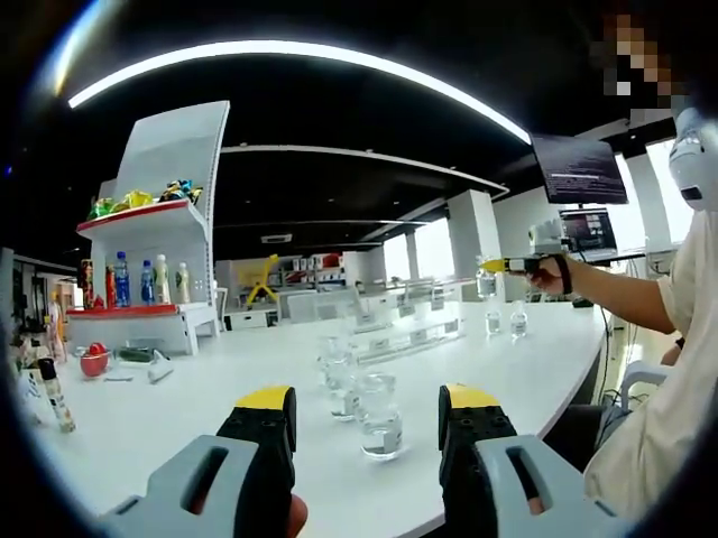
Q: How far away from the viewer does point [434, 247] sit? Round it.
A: about 5.8m
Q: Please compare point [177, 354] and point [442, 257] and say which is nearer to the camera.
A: point [177, 354]
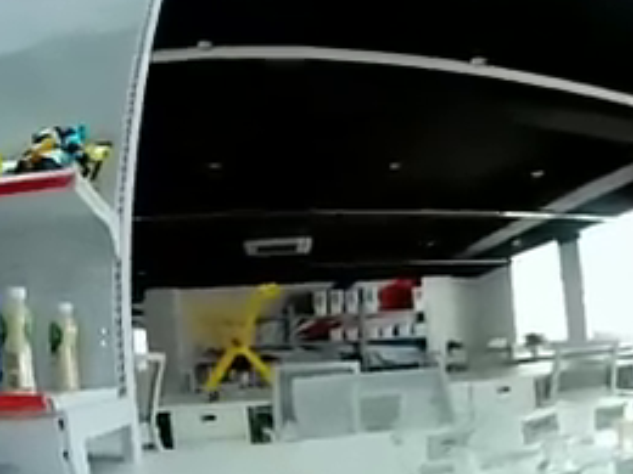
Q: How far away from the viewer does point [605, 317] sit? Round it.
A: about 5.3m
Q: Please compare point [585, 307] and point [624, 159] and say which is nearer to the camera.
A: point [624, 159]
